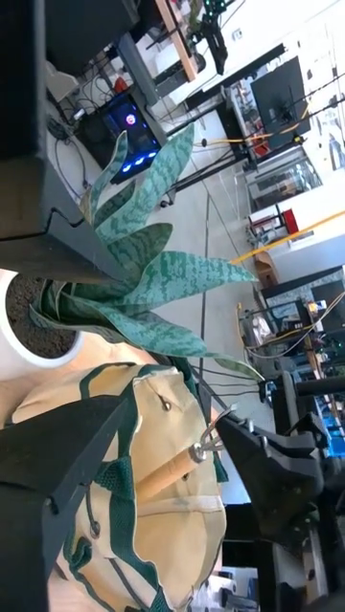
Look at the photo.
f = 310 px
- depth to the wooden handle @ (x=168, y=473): 0.9 ft.
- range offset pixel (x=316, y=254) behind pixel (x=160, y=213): 9.4 ft.
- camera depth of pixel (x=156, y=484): 0.9 ft.
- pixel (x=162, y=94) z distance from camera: 7.4 ft.
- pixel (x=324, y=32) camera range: 12.8 ft.
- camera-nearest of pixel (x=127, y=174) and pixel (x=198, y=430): Pixel (x=198, y=430).
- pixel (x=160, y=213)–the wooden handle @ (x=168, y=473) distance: 9.9 ft.
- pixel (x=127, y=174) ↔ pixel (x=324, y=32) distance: 12.1 ft.
